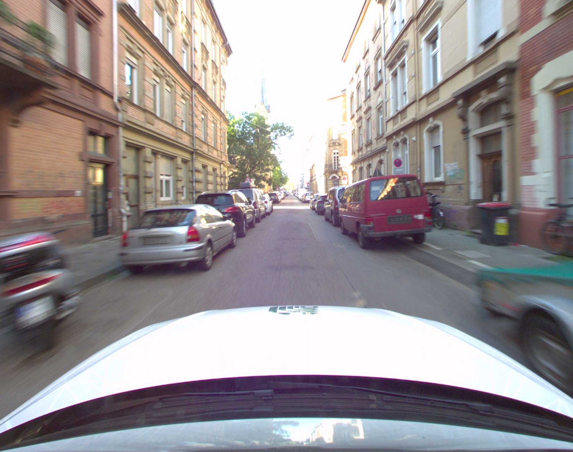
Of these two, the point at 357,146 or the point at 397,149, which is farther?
the point at 357,146

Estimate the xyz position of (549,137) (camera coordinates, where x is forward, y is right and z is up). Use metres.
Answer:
(6.68, 6.01, 1.99)

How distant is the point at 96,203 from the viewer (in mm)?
9971

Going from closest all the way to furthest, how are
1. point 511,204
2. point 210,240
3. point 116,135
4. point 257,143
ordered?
point 210,240, point 511,204, point 116,135, point 257,143

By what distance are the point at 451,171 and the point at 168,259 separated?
32.3 ft

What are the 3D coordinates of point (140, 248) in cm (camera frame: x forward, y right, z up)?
(596, -282, -42)

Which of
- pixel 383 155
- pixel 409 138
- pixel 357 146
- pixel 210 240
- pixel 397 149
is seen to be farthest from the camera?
pixel 357 146

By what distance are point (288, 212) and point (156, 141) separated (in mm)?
11071

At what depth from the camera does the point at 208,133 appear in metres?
21.9

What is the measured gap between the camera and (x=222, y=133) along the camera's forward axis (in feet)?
86.5

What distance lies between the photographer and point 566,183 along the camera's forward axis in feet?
22.4

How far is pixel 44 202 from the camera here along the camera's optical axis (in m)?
7.66

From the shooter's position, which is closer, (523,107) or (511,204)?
(523,107)

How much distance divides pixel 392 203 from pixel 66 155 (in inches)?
352

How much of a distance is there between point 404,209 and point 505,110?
3.81 metres

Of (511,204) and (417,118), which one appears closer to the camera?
(511,204)

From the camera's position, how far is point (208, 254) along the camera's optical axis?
6.28m

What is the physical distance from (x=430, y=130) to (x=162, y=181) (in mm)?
12901

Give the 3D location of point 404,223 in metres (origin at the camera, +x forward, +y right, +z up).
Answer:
(7.83, 3.05, 0.08)

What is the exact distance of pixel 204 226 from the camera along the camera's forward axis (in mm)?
6293

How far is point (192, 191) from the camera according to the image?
61.7 ft

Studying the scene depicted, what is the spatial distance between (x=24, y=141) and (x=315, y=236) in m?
8.38

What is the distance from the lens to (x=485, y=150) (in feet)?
30.7
